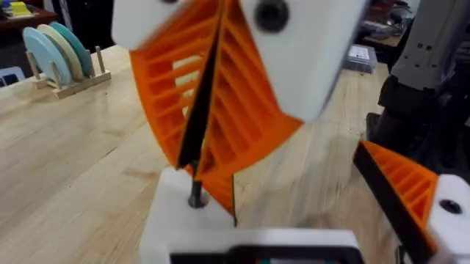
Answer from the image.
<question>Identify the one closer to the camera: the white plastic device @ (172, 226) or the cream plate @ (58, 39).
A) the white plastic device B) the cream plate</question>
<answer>A</answer>
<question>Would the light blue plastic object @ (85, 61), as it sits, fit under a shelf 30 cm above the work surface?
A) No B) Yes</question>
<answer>B</answer>
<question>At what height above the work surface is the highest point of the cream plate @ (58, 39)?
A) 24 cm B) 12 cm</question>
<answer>B</answer>
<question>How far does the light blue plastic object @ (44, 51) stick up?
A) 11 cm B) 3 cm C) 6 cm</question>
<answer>A</answer>
